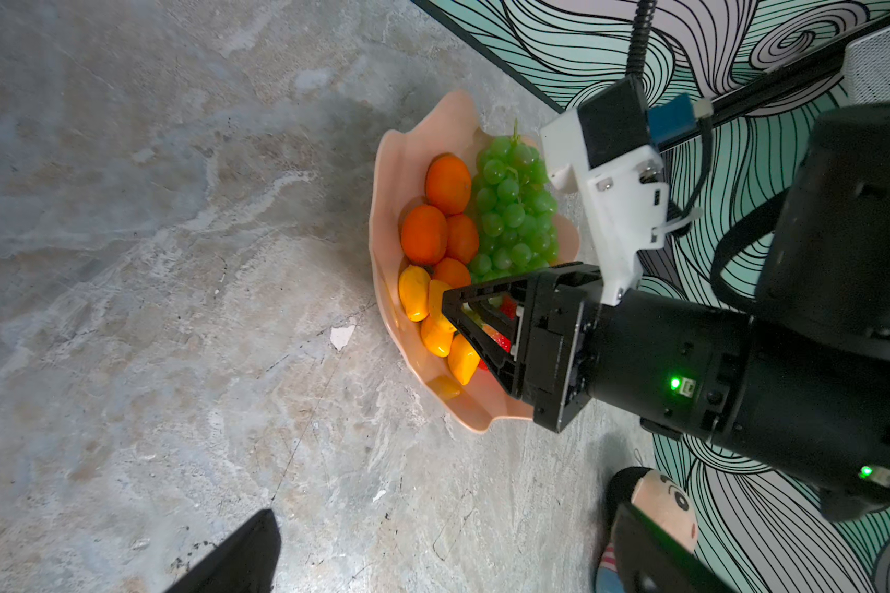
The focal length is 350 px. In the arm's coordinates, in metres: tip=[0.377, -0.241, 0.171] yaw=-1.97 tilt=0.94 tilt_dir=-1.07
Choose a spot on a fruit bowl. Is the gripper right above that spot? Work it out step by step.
Fruit bowl: at (447, 131)
Spot straight below the gripper: (271, 458)
Error right in the picture ~ 0.091 m
Error up in the picture ~ 0.227 m
Picture right, in the arm's axes = (cos(yaw), sin(yaw)) = (cos(-1.97), sin(-1.97)) = (-0.389, -0.921)
Picture up, in the arm's axes = (-sin(yaw), cos(yaw)) = (0.921, -0.389)
Move = error right * picture right + error up * picture up = 0.091 * (-0.389, -0.921) + 0.227 * (0.921, -0.389) = (0.174, -0.172) m
Goal = tip + move = (0.377, -0.241) + (0.174, -0.172) = (0.551, -0.413) m
Length of the move = sqrt(0.174**2 + (-0.172)**2) = 0.245 m
Lined up (within 0.02 m)? 0.245 >= 0.02, so no
